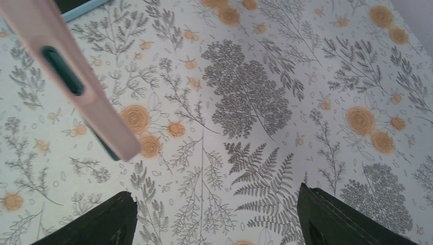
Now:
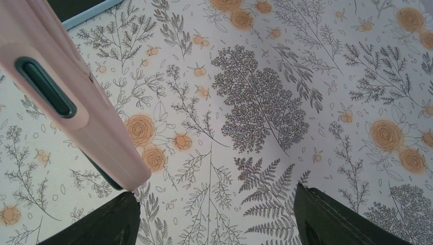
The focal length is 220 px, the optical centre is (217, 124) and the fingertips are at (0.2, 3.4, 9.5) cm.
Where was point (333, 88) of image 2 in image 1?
[313, 78]
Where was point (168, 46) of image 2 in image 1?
[160, 41]
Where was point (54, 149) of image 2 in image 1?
[53, 139]
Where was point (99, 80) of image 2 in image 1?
[95, 73]
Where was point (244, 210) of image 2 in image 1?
[234, 190]
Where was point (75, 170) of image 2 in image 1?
[74, 158]
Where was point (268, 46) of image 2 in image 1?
[254, 40]
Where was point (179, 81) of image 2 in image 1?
[172, 74]
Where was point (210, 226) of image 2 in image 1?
[203, 206]
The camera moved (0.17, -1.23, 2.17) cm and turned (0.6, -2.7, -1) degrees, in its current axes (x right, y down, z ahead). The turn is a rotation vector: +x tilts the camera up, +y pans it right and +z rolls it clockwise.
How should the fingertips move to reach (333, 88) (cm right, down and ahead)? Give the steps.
In image 1: (313, 78)
Lens distortion: small
Corrected for the turn = (313, 78) rotated by (-0.6, 2.7, 1) degrees = (326, 81)
Parallax in x = 326 - 333 = -7 px, too small to triangulate
Estimated depth: about 28.3 cm
Right of the camera = (x - centre x) * depth / focal length = (333 - 217) * 28.3 / 220 = 14.9 cm
Down from the camera = (y - centre y) * depth / focal length = (88 - 124) * 28.3 / 220 = -4.6 cm
Offset = (right, down, depth) - fingertips = (14.9, -4.6, 28.3) - (0.2, 3.4, 9.5) = (14.7, -8.0, 18.8) cm
Between the fingers? no
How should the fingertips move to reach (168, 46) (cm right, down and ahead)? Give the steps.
In image 1: (160, 41)
Lens distortion: small
Corrected for the turn = (160, 41) rotated by (-0.6, 2.7, 1) degrees = (173, 44)
Parallax in x = 173 - 168 = 5 px, too small to triangulate
Estimated depth: about 29.1 cm
Right of the camera = (x - centre x) * depth / focal length = (168 - 217) * 29.1 / 220 = -6.5 cm
Down from the camera = (y - centre y) * depth / focal length = (46 - 124) * 29.1 / 220 = -10.3 cm
Offset = (right, down, depth) - fingertips = (-6.5, -10.3, 29.1) - (0.2, 3.4, 9.5) = (-6.7, -13.7, 19.6) cm
Between the fingers? no
